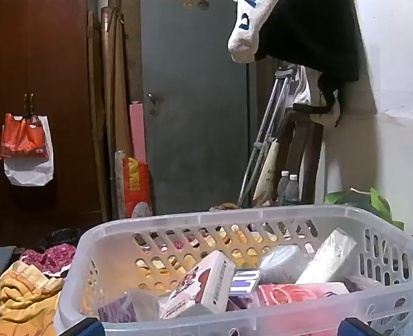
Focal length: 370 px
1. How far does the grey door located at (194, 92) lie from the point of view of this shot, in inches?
The camera is 103.9 in from the grey door located at (194, 92).
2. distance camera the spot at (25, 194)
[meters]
The spot at (25, 194) sits about 2.205 m away.
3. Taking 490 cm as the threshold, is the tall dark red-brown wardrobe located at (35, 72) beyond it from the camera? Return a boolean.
False
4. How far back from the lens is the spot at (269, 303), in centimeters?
23.9 cm.
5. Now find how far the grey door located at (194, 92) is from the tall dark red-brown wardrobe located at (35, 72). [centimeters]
They're about 110.4 cm apart.
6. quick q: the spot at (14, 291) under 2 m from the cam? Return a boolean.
True
